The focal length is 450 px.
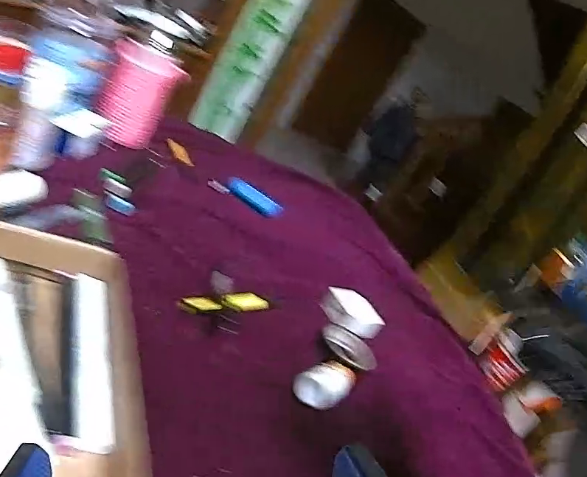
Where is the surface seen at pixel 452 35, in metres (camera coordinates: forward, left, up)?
(4.773, -1.962, 2.439)

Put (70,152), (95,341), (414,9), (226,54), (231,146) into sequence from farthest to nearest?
(414,9), (226,54), (231,146), (70,152), (95,341)

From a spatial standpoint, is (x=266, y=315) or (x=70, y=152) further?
(x=70, y=152)

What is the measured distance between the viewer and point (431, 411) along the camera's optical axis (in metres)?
0.46

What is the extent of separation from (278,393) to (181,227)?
22.2 cm

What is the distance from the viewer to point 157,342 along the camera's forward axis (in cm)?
31.6

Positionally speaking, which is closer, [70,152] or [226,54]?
[70,152]

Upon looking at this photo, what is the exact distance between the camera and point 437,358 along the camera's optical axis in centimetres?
57.5

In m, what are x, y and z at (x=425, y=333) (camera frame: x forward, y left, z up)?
(0.615, -0.190, -0.126)

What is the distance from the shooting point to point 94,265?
1.009 feet

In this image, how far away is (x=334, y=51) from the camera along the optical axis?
4.83 m

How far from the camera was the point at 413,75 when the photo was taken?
5.09 metres

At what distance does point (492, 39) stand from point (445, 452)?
559.5 centimetres

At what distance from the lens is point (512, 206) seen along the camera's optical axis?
224.9 centimetres

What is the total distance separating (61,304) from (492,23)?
5.77 m

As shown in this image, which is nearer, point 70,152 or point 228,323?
point 228,323

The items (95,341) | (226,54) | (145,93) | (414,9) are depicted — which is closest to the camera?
(95,341)

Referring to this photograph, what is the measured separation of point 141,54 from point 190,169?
7.08 inches

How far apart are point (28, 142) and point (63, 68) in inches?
4.61

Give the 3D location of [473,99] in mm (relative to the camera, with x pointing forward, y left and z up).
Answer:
(4956, -2180, 1698)

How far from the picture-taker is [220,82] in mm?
1475

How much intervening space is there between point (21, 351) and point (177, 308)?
149mm

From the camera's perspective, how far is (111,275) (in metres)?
0.30
